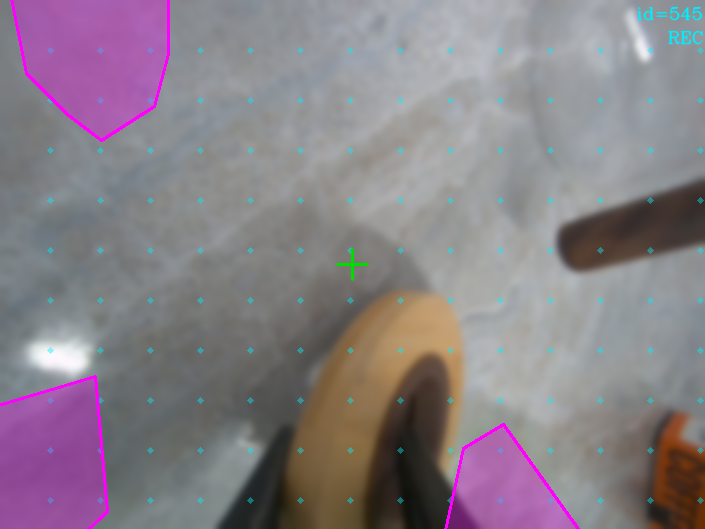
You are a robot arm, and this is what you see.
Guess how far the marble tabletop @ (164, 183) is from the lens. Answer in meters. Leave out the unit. 0.090
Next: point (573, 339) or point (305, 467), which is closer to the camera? point (305, 467)
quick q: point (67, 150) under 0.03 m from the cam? No
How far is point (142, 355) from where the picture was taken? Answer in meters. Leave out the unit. 0.091
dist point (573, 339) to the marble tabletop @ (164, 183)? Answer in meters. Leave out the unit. 0.247
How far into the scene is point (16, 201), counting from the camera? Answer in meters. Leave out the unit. 0.076
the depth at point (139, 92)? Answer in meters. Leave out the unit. 0.085
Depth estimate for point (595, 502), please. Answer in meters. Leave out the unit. 0.245
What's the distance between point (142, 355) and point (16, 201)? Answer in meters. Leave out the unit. 0.049
